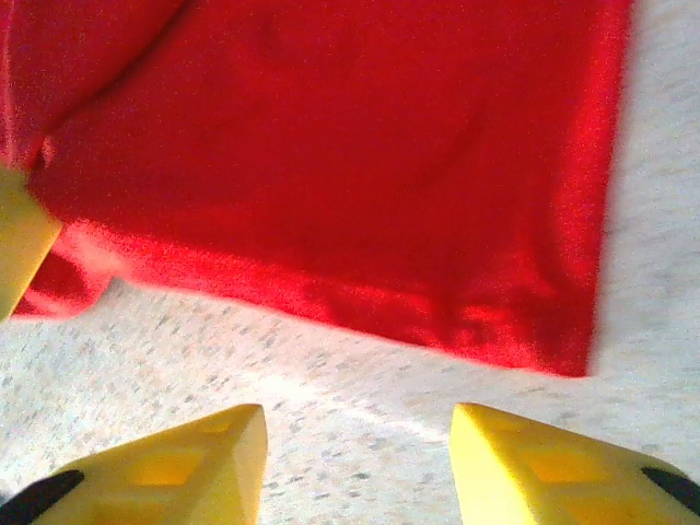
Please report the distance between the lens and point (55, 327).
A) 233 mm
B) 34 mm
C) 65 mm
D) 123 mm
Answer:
A) 233 mm
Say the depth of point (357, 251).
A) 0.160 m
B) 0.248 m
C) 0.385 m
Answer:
A) 0.160 m
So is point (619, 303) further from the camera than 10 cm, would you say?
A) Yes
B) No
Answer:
A) Yes
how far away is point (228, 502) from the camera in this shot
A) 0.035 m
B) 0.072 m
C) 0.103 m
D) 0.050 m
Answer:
B) 0.072 m
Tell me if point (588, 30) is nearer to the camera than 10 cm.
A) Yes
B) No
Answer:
B) No
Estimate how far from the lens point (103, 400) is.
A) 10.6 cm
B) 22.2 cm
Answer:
B) 22.2 cm
